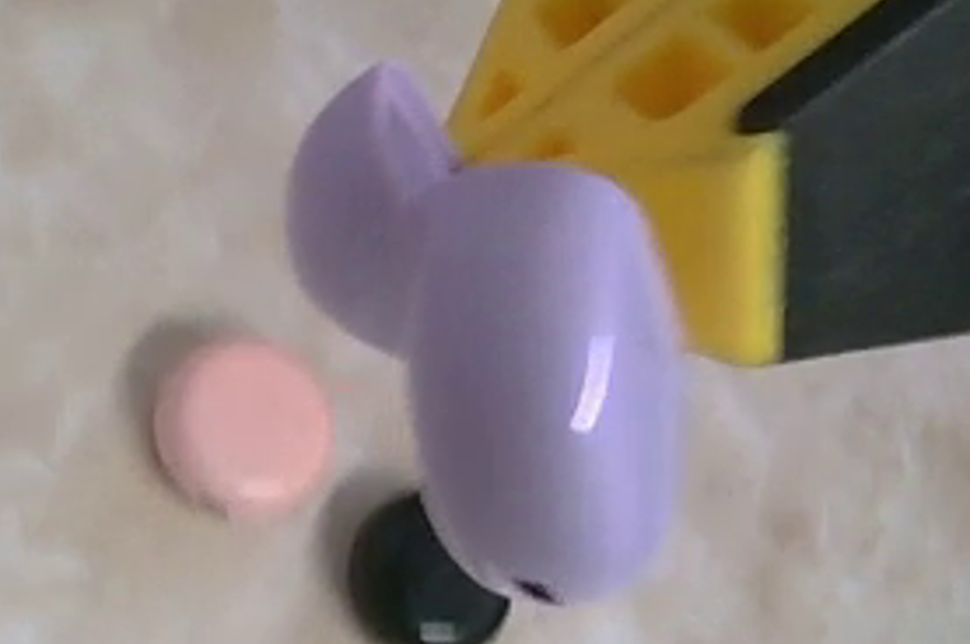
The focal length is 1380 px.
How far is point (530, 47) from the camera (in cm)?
16.4
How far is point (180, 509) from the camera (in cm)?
35.9
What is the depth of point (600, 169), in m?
0.148
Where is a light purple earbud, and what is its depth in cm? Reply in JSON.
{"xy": [506, 278], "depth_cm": 11.8}
